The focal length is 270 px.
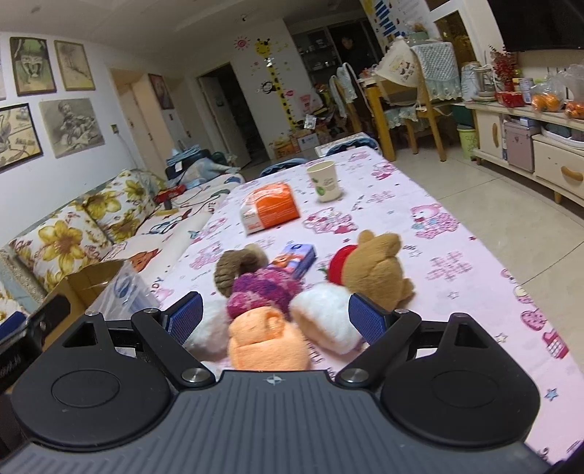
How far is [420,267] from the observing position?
249 millimetres

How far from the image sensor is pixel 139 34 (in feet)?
5.973

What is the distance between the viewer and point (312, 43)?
3477mm

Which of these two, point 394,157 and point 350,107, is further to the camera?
point 350,107

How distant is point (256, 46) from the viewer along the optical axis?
10.115ft

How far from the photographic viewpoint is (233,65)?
3.234 m

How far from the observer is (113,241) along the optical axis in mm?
1156

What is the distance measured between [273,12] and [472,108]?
284.5 centimetres

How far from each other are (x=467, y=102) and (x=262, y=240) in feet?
4.822

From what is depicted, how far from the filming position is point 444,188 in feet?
3.834

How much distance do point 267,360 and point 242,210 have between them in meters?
0.338

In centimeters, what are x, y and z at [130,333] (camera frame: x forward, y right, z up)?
(7.3, -4.6, -3.2)

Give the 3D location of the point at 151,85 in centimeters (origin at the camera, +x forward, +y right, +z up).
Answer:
(231.3, -131.3, 153.9)

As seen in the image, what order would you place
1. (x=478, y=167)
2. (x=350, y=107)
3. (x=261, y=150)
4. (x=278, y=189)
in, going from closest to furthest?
(x=278, y=189) → (x=478, y=167) → (x=350, y=107) → (x=261, y=150)

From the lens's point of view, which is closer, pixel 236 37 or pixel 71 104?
pixel 71 104

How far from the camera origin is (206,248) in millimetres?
526

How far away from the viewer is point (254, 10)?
236.4 centimetres

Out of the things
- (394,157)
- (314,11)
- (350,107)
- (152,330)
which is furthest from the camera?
(314,11)

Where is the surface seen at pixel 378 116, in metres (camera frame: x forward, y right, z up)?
(1.689, 0.704, 0.815)

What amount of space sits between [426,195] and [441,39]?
1715mm

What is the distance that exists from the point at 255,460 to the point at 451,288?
23.7 centimetres

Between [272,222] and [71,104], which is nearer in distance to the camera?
[272,222]

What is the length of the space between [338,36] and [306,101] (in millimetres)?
1446
